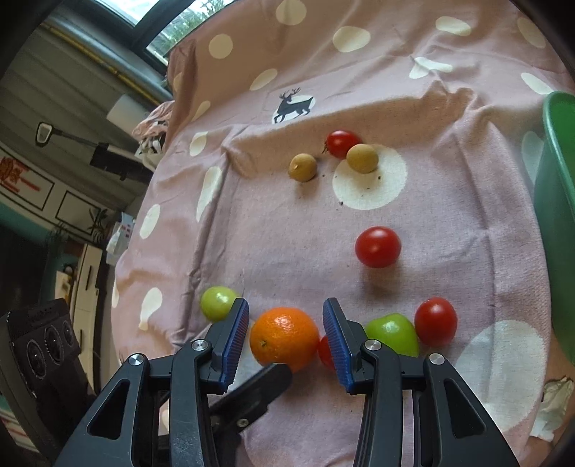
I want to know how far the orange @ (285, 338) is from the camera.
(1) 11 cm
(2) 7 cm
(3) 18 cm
(1) 11 cm
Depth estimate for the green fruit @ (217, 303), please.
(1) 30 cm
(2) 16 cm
(2) 16 cm
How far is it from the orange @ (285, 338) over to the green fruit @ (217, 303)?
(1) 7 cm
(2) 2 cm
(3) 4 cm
(1) 7 cm
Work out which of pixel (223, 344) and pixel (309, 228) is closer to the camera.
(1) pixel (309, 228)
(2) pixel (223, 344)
(2) pixel (223, 344)
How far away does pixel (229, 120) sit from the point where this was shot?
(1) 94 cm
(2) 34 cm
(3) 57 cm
(2) 34 cm
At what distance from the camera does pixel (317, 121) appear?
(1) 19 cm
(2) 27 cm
(1) 19 cm
